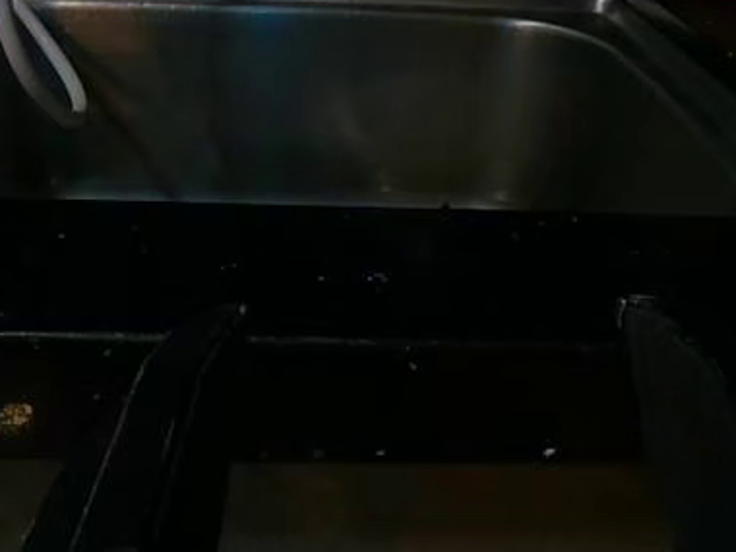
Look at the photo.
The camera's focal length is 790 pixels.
Prompt: What is the depth value of the spot at (444, 492)?
Response: 28.3 centimetres.

Prompt: How far from the camera would you say the spot at (676, 347) is?
Response: 9.4 centimetres.

Prompt: Could you estimate how far the spot at (126, 401) is from the camera?
Response: 8.3 centimetres.

Prompt: What distance separates the spot at (444, 492) from the spot at (376, 202)?
Response: 44.8 centimetres.

Prompt: Tell me the distance between the camera and the spot at (463, 107).
Response: 65.1 centimetres.

